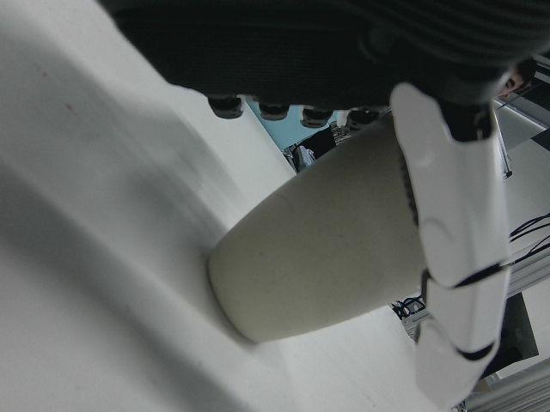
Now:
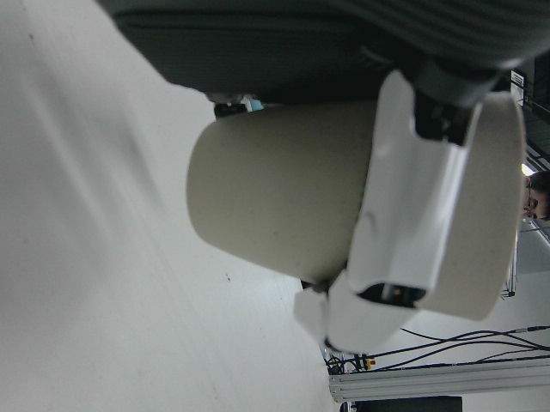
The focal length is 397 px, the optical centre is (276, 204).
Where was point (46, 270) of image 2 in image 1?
[227, 382]
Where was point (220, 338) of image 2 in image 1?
[344, 344]
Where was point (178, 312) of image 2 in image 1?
[314, 343]
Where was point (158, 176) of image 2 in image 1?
[232, 208]
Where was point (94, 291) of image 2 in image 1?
[264, 373]
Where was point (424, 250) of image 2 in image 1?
moved
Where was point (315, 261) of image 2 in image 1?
moved
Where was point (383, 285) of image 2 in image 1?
on the gripper
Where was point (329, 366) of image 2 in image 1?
[397, 312]
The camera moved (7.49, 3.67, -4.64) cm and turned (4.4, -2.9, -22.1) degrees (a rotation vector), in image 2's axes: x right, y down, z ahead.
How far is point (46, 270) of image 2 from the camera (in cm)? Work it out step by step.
Match in image 1: (227, 382)
Lens distortion: small
With the camera's turn undone = (227, 382) rotated by (-4.4, 2.9, 22.1) degrees = (175, 388)
Disparity in x = 175 − 46 = 129 px
Pixels from centre = 175 − 276 = -101 px
Depth = (focal length × move right − pixels from centre × move ahead) / disparity = (397 × 7.49 − (-101) × (-4.64)) / 129 = (2973.53 − 468.64) / 129 = 2504.89 / 129 = 19.4 cm
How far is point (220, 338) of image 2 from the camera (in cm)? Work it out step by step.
Match in image 1: (344, 344)
Lens distortion: small
With the camera's turn undone = (344, 344) rotated by (-4.4, 2.9, 22.1) degrees = (301, 400)
Disparity in x = 301 − 220 = 81 px
Pixels from centre = 301 − 276 = 25 px
Depth = (focal length × move right − pixels from centre × move ahead) / disparity = (397 × 7.49 − 25 × (-4.64)) / 81 = (2973.53 − (-116)) / 81 = 3089.53 / 81 = 38.1 cm
